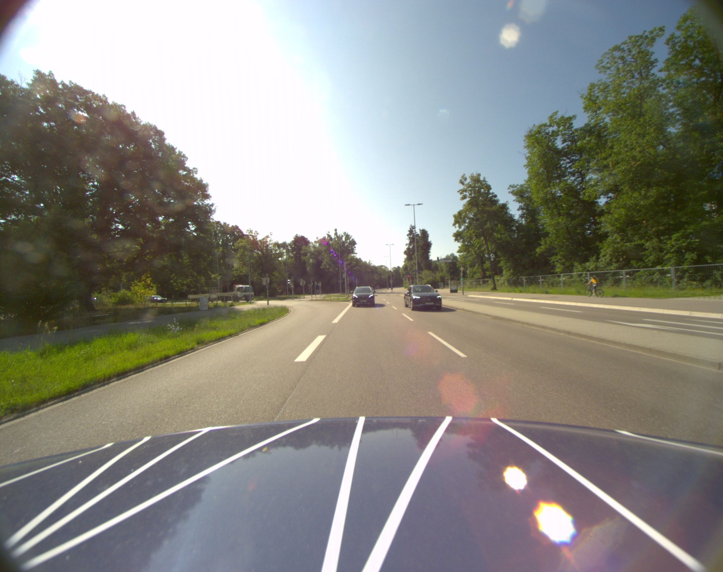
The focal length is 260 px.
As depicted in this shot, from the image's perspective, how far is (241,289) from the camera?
128 ft

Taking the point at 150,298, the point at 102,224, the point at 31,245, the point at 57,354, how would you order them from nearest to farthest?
the point at 57,354 → the point at 31,245 → the point at 102,224 → the point at 150,298

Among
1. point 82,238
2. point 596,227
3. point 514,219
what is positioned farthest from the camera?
point 514,219

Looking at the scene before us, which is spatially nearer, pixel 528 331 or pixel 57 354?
pixel 57 354

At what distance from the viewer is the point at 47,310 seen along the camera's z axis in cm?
1113

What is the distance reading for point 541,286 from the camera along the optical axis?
3384cm

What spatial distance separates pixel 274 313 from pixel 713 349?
17883 millimetres

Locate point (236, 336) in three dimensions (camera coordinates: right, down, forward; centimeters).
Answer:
(-469, 189, 961)

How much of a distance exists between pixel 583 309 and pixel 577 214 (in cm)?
2198

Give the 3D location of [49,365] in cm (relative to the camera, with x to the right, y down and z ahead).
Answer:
(-704, 179, 579)

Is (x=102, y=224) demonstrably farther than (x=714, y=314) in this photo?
Yes

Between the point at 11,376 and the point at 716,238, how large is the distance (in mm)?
38342

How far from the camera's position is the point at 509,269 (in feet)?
149

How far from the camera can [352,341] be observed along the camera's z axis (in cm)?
785

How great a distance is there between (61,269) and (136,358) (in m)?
9.89

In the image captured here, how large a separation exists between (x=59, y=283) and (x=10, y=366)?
933cm

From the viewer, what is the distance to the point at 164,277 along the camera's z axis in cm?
2793

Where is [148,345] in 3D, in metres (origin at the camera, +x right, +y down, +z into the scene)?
(-6.43, 1.78, 7.73)

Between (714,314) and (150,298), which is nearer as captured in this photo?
(714,314)

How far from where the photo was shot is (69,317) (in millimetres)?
12704

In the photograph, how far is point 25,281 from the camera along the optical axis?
419 inches

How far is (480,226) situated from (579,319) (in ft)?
112

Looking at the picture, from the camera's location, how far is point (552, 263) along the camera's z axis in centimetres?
3598
